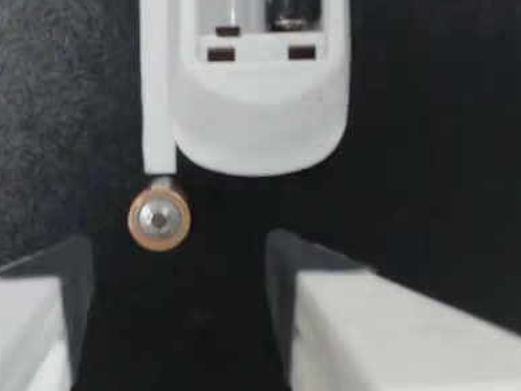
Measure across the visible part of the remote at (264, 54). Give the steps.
Physical size: about 5.7 cm
Opposite edges: (142, 54), (350, 54)
Apparent size = 350 - 142 = 208 px
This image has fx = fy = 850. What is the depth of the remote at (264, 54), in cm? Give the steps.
Depth = focal length * physical size / apparent size = 850 * 5.7 / 208 = 23.3 cm
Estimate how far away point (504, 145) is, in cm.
23.7
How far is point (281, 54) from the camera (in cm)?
21.2
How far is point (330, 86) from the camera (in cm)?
21.4
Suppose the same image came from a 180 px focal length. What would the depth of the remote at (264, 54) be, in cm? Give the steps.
Depth = focal length * physical size / apparent size = 180 * 5.7 / 208 = 4.9 cm
